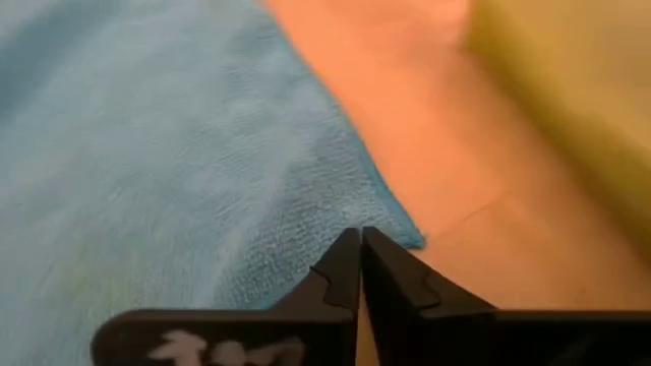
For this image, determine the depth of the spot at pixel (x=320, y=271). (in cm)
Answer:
The spot at pixel (x=320, y=271) sits about 7.3 centimetres away.
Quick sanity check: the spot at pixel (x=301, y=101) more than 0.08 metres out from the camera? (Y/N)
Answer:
Y
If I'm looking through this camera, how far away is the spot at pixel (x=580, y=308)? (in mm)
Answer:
99 millimetres from the camera.
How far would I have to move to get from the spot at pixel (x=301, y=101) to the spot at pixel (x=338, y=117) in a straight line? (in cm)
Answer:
Around 1.9 centimetres.
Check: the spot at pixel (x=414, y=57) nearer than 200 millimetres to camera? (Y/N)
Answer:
Y
